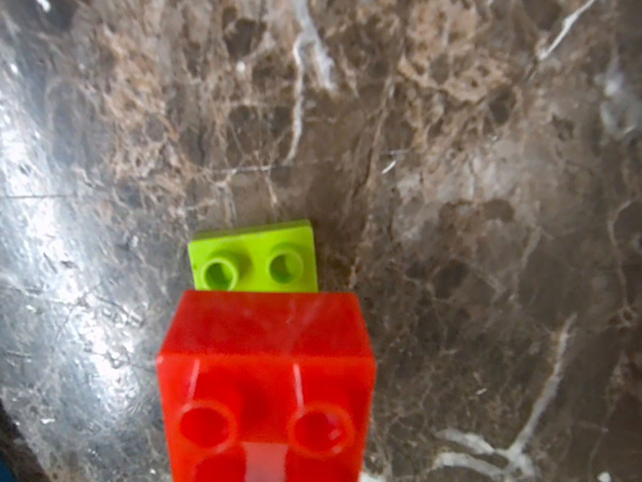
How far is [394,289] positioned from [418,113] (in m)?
0.043

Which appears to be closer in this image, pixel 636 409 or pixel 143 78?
pixel 143 78

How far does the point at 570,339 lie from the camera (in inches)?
5.10

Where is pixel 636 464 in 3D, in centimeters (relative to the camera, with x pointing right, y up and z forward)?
(10.0, -6.7, 14.2)

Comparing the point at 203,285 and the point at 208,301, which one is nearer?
the point at 208,301

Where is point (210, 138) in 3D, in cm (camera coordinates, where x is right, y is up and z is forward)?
(-2.9, 2.4, 10.8)

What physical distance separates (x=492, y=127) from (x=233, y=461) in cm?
9.5

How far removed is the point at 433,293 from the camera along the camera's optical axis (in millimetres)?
123

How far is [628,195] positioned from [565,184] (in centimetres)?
1.7

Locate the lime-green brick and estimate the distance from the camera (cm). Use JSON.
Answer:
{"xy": [257, 259], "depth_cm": 10.6}

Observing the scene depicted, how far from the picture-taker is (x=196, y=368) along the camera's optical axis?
5.9cm

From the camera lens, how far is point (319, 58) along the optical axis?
0.106 m

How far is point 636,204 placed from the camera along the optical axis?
4.80 inches

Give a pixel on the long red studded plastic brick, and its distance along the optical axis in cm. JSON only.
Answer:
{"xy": [266, 367], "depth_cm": 6.0}

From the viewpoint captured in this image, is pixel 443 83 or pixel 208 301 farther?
pixel 443 83

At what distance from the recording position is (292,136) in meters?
0.110

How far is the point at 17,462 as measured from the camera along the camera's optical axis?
12.4cm

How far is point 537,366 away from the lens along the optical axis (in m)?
0.131

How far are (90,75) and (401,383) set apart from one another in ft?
0.379

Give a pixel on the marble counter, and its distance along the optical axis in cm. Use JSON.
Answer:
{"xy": [578, 178], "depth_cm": 11.9}
